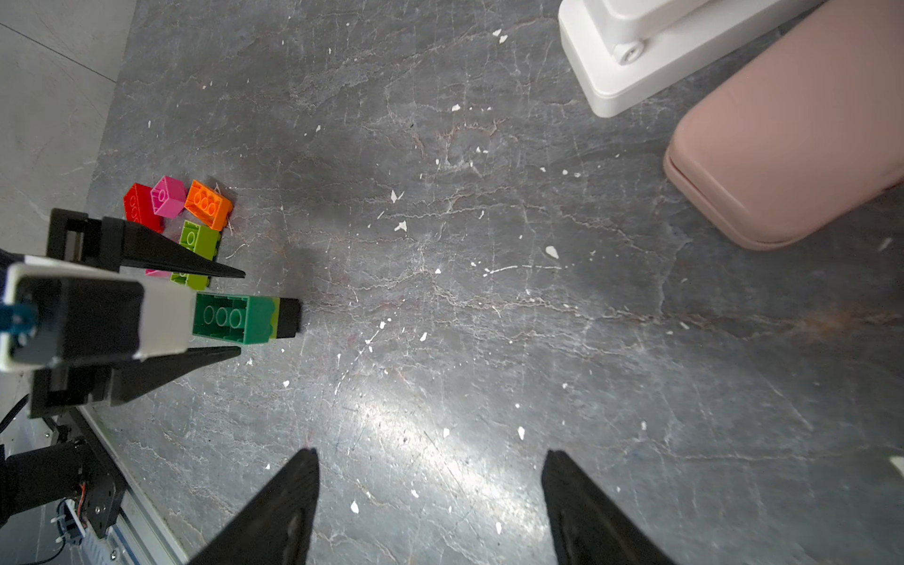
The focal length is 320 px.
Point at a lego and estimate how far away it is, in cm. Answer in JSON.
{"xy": [167, 193], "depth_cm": 35.6}
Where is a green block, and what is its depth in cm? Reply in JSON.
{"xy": [233, 318], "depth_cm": 23.4}
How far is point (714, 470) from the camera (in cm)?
15.6
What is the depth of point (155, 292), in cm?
13.9
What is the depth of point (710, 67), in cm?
16.9
